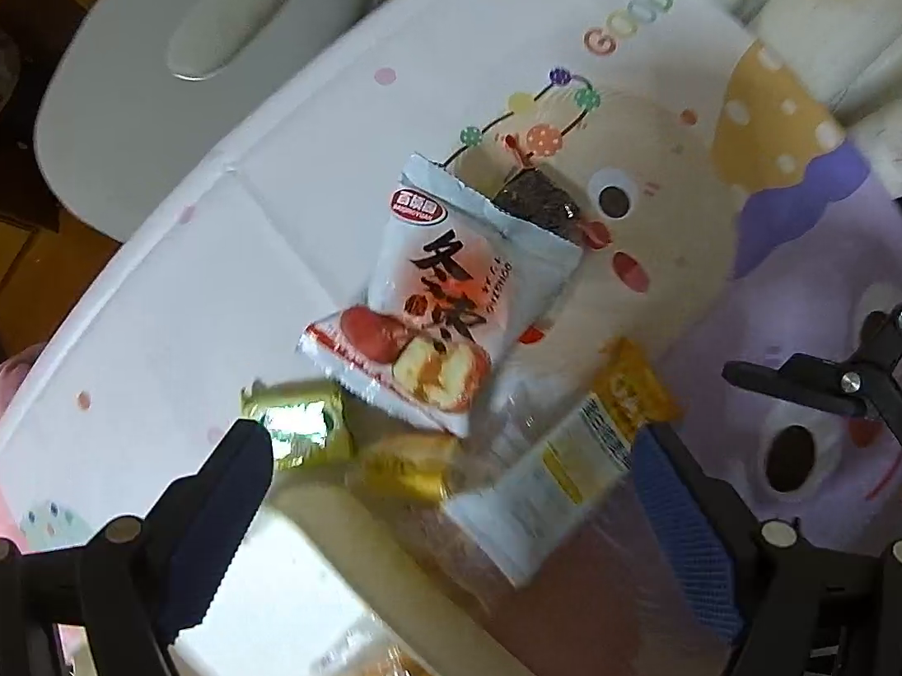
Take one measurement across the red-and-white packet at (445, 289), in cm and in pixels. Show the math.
Actual size: about 10.9 cm
Opposite edges: (376, 405), (496, 206)
Size in pixels = sqrt((496 - 376)^2 + (405 - 206)^2) = 232 px
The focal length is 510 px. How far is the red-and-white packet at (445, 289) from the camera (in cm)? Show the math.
Distance from the camera = focal length * actual size / size in pixels = 510 * 10.9 / 232 = 24.0 cm
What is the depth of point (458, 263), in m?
0.222
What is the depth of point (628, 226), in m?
0.263
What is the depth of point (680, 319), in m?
0.255
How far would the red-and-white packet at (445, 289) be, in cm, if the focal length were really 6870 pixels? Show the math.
Distance from the camera = focal length * actual size / size in pixels = 6870 * 10.9 / 232 = 322.8 cm
